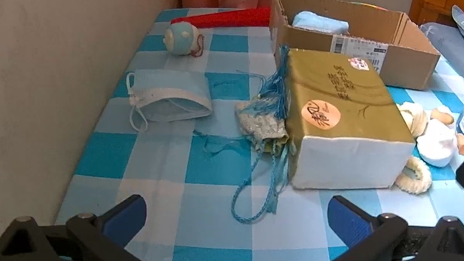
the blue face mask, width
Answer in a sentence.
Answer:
The real width of the blue face mask is roughly 5.3 centimeters.
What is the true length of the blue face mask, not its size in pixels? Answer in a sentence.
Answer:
The longest side of the blue face mask is approximately 8.1 centimeters.
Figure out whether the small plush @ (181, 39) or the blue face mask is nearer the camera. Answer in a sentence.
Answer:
Looking at the blue face mask and the small plush @ (181, 39), the camera sits closer to the blue face mask.
